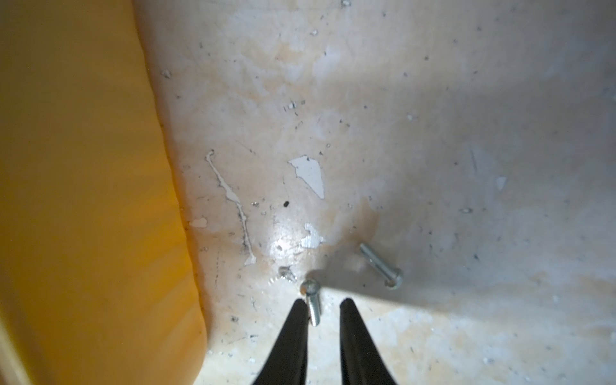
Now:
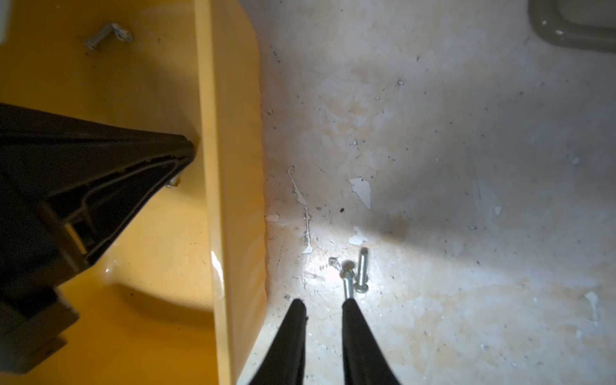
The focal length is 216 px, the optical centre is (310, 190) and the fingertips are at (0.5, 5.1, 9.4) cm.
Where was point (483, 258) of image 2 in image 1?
[483, 250]
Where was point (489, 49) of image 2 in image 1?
out of view
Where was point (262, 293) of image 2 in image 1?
[195, 318]
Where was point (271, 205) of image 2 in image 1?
[194, 206]
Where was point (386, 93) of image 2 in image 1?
[327, 23]
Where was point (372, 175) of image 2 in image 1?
[321, 151]
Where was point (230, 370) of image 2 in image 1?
out of view
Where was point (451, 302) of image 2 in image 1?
[442, 310]
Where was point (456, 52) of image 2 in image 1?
out of view
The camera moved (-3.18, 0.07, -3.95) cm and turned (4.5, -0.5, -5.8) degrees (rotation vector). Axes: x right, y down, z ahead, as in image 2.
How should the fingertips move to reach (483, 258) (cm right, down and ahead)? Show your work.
Match in image 1: (483, 250)
Lens distortion: small
With the camera's turn undone = (483, 250) rotated by (-4.5, 0.5, 5.8) degrees = (483, 287)
Shift in y = 287 - 258 = 29 px
Pixels from centre = 287 - 190 = 97 px
Depth = (focal length × move down - pixels from centre × move ahead) / shift = (216 × 0.07 - 97 × (-3.95)) / 29 = (15.12 - (-383.15)) / 29 = 398.27 / 29 = 13.7 cm
Right of the camera ≈ 11.0 cm
Down from the camera ≈ 4.0 cm
From the fingertips = (right, down, depth) - fingertips = (11.0, 4.0, 13.7) - (0.5, 5.1, 9.4) = (10.5, -1.1, 4.3) cm
Would the fingertips close on that exact spot? no
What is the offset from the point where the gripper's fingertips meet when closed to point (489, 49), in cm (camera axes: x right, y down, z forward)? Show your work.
Match in image 1: out of view, so can't triangulate
Depth ≈ 11.5 cm
Right of the camera ≈ 9.6 cm
Down from the camera ≈ -7.0 cm
From the fingertips = (right, down, depth) - fingertips = (9.6, -7.0, 11.5) - (0.5, 5.1, 9.4) = (9.1, -12.1, 2.1) cm
Would the fingertips close on that exact spot? no
